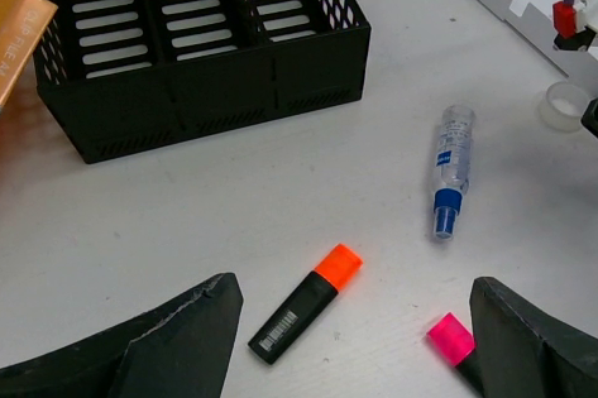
Would sliding the pink highlighter at 454,343 a little leftward in the image bring it nearer to the orange highlighter at 320,288?
Answer: yes
Suppose the orange highlighter at 320,288 slid a tiny bit right within the picture. Would its on-screen distance from the pink highlighter at 454,343 grow?
Answer: no
Taking image rows numbered from the bottom, is the row of the pink highlighter at 454,343 minus the row of the blue-capped bottle at 451,166 negative or positive?
Answer: negative
